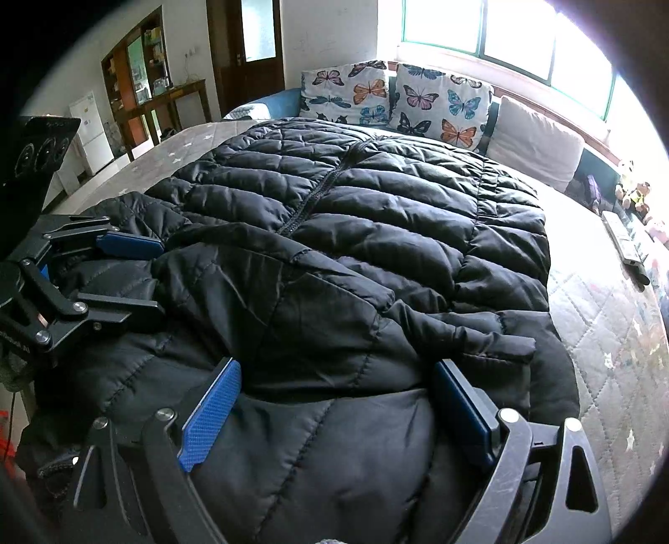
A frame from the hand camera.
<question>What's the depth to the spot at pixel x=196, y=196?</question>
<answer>The spot at pixel x=196, y=196 sits about 21.9 centimeters away.</answer>
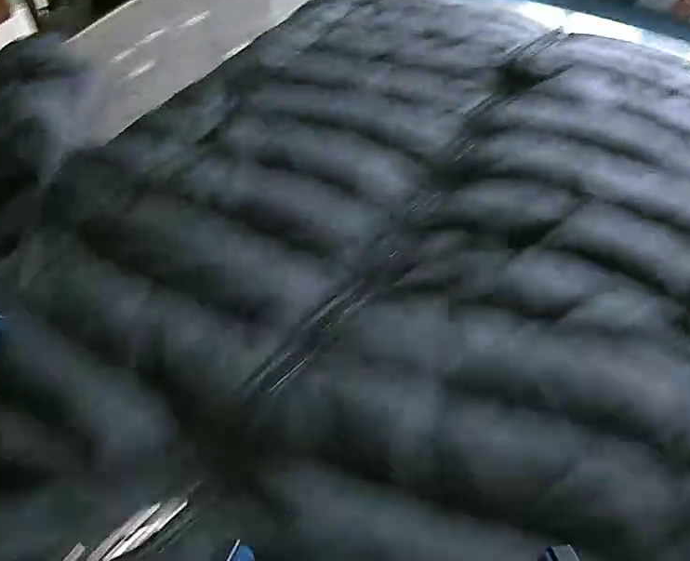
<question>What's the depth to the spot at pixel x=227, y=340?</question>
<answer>The spot at pixel x=227, y=340 sits about 23.4 centimeters away.</answer>
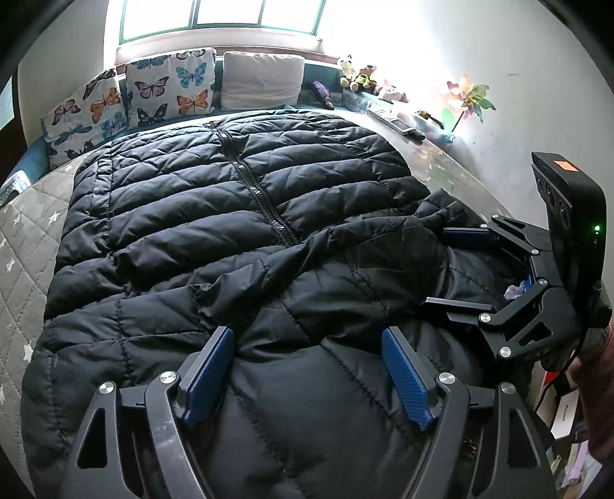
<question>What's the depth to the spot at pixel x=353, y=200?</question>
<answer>The spot at pixel x=353, y=200 sits about 21.3 centimeters away.</answer>
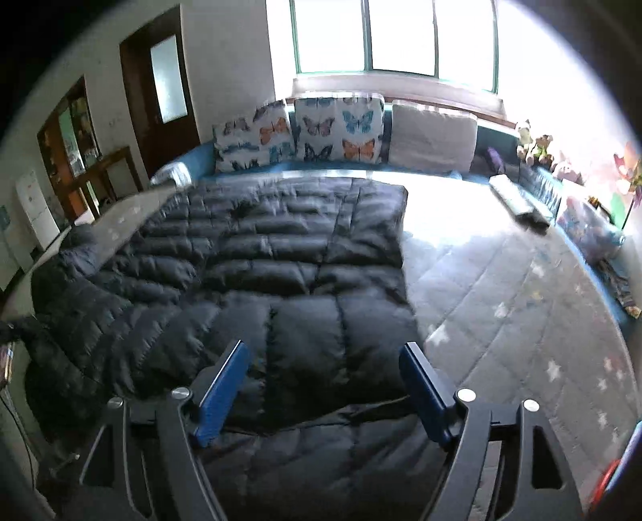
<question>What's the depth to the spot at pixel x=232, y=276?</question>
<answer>The spot at pixel x=232, y=276 sits about 22.4 centimeters away.</answer>
